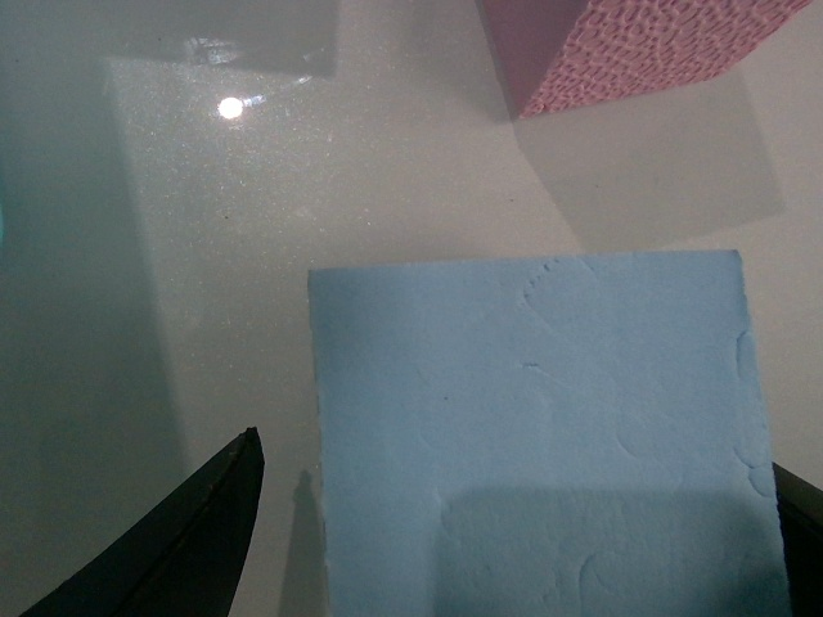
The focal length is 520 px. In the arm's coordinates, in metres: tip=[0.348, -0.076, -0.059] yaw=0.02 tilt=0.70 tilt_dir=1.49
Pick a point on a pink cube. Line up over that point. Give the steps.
Pink cube: pixel (617, 53)
Spot straight below the gripper: (456, 423)
Error right in the picture ≈ 0.035 m
Error up in the picture ≈ 0.079 m
Picture right, in the arm's axes = (cos(yaw), sin(yaw)) = (cos(0.02), sin(0.02)) = (1.000, 0.020)
Picture up, in the arm's axes = (-sin(yaw), cos(yaw)) = (-0.020, 1.000)
Move = error right × picture right + error up × picture up = 0.035 × (1.000, 0.020) + 0.079 × (-0.020, 1.000) = (0.033, 0.080) m
Goal = tip + move = (0.348, -0.076) + (0.033, 0.080) = (0.381, 0.004) m
Length of the move = √(0.033² + 0.080²) = 0.087 m
Already lined up (within 0.02 m)? 0.087 ≥ 0.02, so no
